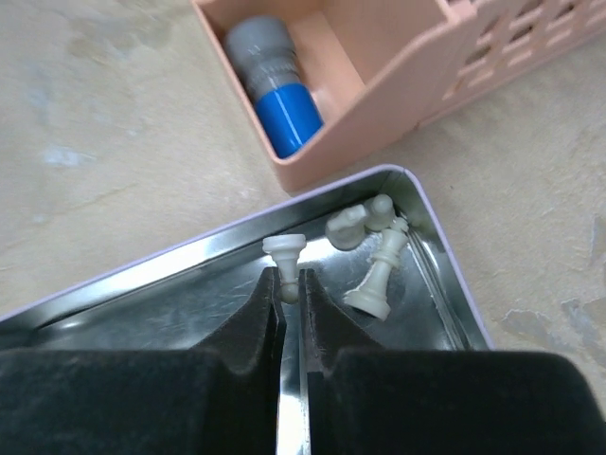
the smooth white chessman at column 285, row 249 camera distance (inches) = 5
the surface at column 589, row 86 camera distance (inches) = 8
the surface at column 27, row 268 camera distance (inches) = 8
